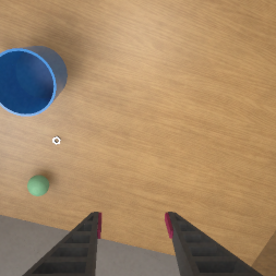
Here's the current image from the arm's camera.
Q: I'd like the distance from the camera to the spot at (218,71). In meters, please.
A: 0.471m
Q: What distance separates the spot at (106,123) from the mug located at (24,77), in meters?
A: 0.156m
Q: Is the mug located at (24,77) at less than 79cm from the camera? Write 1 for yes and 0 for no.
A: 1
